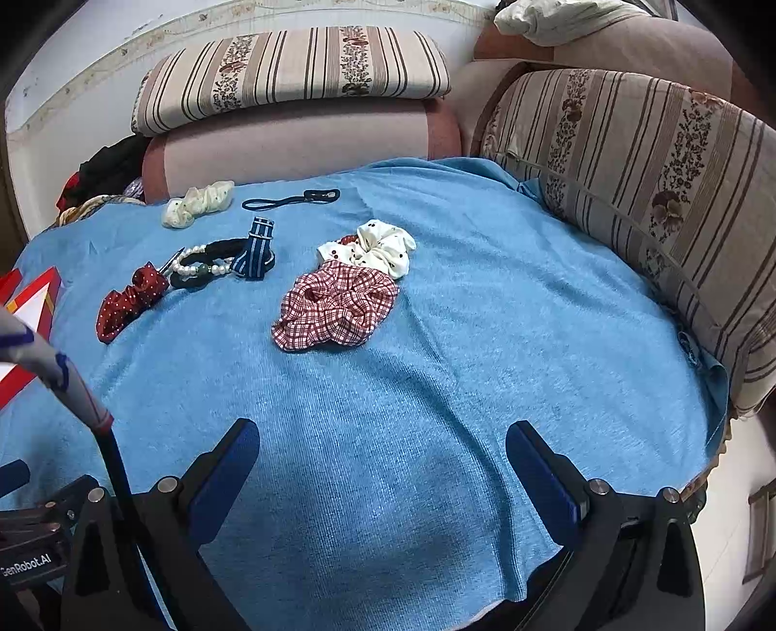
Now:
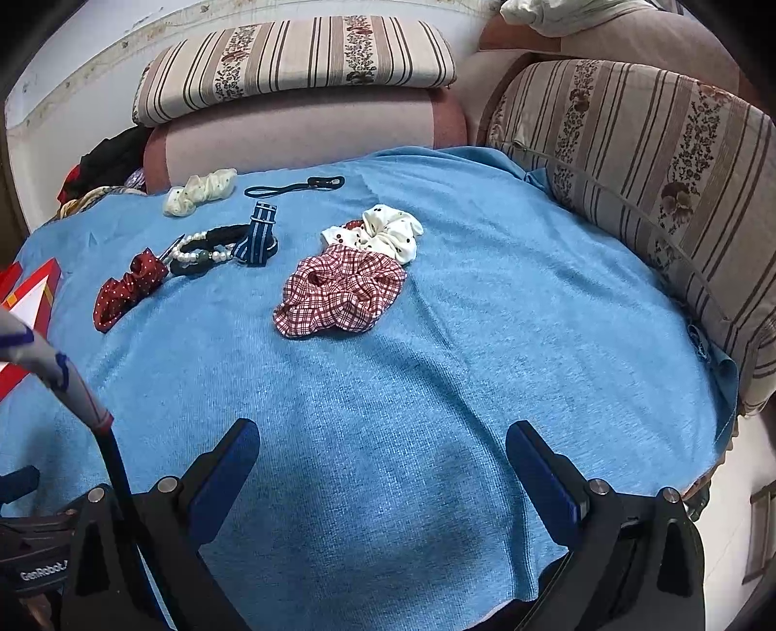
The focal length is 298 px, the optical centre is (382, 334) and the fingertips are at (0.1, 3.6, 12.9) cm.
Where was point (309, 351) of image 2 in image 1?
[306, 364]
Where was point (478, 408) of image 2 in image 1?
[466, 419]
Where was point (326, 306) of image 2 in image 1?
[322, 322]
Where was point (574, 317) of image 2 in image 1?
[564, 327]
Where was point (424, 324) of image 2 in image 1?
[416, 338]
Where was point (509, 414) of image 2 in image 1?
[497, 424]
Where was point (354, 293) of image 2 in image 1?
[349, 309]
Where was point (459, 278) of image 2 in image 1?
[451, 291]
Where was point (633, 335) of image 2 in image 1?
[623, 344]
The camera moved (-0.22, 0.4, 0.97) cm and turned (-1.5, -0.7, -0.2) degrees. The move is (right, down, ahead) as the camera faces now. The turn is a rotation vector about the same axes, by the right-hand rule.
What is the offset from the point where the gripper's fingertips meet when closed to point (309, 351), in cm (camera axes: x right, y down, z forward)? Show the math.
Match in image 1: (306, 364)
Lens distortion: small
Corrected for the turn = (306, 364) rotated by (1.5, 0.7, 0.2) degrees = (310, 356)
Parallax in y = 356 − 351 = 5 px, too small to triangulate
Depth ≈ 19.3 cm
Right of the camera ≈ -4.9 cm
Down from the camera ≈ 1.1 cm
From the fingertips = (right, down, depth) − fingertips = (-4.9, 1.1, 19.3) − (0.1, 3.6, 12.9) = (-5.0, -2.5, 6.4) cm
Between the fingers? no
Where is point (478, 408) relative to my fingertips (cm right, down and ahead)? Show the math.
Match in image 1: (466, 419)
Lens distortion: small
Corrected for the turn = (466, 419) rotated by (1.5, 0.7, 0.2) degrees = (469, 411)
Parallax in x = 469 − 478 = -9 px, too small to triangulate
Depth ≈ 15.6 cm
Right of the camera ≈ 5.3 cm
Down from the camera ≈ 4.1 cm
From the fingertips = (right, down, depth) − fingertips = (5.3, 4.1, 15.6) − (0.1, 3.6, 12.9) = (5.2, 0.5, 2.7) cm
Between the fingers? no
